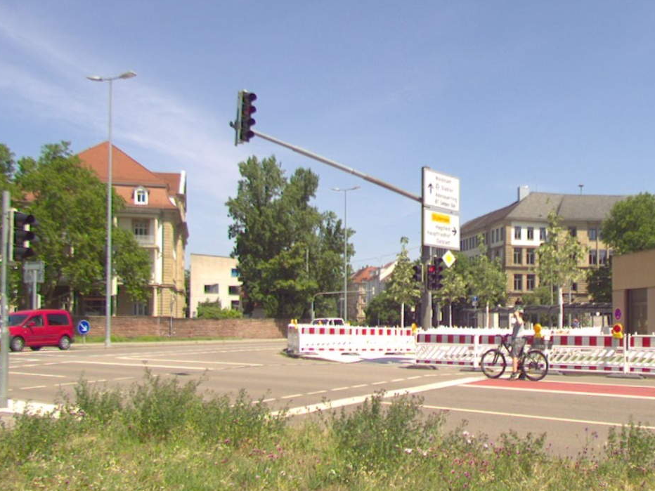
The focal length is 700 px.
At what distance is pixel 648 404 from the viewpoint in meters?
11.3

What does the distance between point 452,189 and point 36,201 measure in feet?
221

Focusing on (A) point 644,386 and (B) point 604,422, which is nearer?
(B) point 604,422

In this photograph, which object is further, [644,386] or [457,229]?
[457,229]

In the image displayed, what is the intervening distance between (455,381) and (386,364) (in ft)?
25.9

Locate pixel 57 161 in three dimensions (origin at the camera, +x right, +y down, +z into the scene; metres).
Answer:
(-26.18, -7.87, 74.11)

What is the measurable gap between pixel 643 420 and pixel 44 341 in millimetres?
28479

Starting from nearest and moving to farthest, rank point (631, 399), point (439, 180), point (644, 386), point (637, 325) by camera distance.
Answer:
1. point (631, 399)
2. point (644, 386)
3. point (439, 180)
4. point (637, 325)

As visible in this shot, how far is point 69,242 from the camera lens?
71.0 meters

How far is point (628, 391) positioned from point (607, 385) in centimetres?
169

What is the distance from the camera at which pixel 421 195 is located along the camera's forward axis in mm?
21757

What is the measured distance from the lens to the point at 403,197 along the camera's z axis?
21512 millimetres

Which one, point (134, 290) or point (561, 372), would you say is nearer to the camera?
point (561, 372)

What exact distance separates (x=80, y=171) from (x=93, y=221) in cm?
525

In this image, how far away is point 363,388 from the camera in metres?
14.7

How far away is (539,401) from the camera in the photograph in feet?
39.4

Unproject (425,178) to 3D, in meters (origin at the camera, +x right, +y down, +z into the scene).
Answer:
(3.17, -2.05, 22.17)

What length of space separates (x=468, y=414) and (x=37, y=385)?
11010 mm

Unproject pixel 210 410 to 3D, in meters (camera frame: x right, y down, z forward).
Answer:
(-1.34, 1.88, 8.31)

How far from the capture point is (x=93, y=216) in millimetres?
72062

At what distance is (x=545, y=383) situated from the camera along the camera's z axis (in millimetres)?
15179

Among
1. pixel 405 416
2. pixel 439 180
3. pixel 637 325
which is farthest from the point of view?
pixel 637 325

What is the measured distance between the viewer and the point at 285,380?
1682 centimetres
